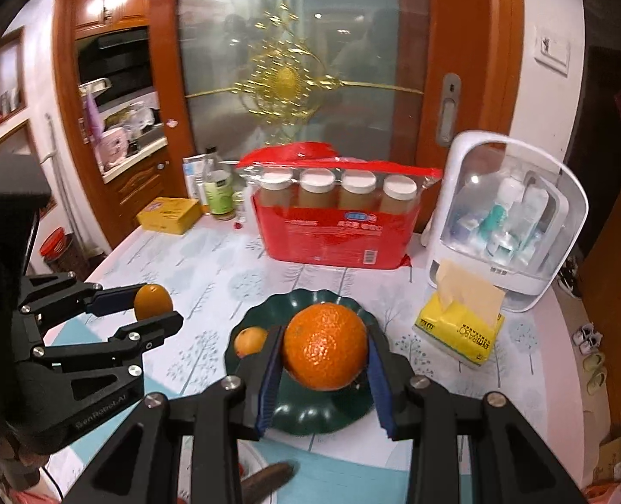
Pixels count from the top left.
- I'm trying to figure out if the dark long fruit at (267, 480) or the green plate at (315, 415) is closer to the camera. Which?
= dark long fruit
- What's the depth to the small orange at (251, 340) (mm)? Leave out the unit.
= 345
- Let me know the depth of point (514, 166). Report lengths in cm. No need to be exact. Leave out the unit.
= 34
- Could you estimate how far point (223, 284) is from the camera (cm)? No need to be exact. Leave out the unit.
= 50
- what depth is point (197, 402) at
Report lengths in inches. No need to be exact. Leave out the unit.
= 3
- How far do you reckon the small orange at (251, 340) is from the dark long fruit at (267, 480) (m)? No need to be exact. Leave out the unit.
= 0.19
